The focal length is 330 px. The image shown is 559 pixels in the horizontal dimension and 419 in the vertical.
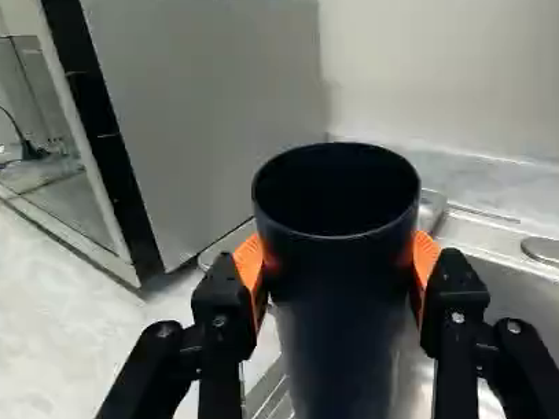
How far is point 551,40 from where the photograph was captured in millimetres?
358

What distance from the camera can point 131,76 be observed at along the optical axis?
31.5 centimetres

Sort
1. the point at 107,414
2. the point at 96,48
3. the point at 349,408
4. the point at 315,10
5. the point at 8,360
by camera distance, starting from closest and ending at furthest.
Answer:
the point at 107,414, the point at 349,408, the point at 96,48, the point at 8,360, the point at 315,10

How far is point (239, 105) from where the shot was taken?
418 mm

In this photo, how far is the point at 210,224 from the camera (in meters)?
0.442

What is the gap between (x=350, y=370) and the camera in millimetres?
150

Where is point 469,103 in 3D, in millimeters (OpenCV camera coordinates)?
(294, -164, 458)

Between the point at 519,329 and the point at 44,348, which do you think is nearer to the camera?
the point at 519,329

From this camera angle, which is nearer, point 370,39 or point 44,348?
point 44,348

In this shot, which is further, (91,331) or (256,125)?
(256,125)

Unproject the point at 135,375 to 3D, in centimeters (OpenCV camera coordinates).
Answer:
(-4.5, 5.2, 11.8)

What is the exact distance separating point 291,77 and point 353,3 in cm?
17.9

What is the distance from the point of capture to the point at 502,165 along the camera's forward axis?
44.8 centimetres

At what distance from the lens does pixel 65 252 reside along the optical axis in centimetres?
52.3

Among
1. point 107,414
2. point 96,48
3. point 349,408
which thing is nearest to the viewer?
point 107,414

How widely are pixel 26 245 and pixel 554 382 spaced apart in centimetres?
64.5

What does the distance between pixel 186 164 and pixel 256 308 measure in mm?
275

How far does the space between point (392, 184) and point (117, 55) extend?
277 millimetres

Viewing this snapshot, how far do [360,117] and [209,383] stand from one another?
1.821 ft

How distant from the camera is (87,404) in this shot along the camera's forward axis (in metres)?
0.324

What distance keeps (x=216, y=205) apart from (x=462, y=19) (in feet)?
1.422

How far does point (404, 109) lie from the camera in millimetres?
527

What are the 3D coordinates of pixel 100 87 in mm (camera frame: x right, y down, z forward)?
(-154, -108, 306)
